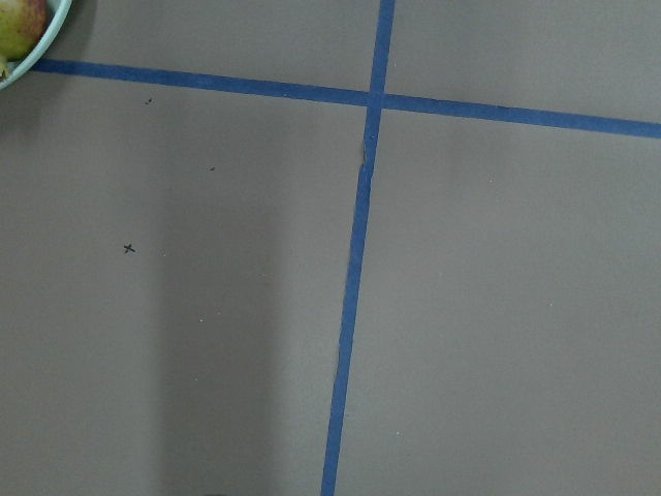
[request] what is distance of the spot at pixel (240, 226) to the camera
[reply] around 0.34 meters
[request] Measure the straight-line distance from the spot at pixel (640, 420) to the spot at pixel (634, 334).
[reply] around 0.07 meters
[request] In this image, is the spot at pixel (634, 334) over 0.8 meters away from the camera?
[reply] nope
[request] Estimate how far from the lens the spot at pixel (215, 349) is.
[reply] around 0.35 meters
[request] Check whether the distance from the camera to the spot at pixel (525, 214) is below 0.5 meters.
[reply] yep
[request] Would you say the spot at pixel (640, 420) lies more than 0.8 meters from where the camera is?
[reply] nope
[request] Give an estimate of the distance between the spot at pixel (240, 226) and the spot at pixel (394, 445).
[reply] around 0.20 meters
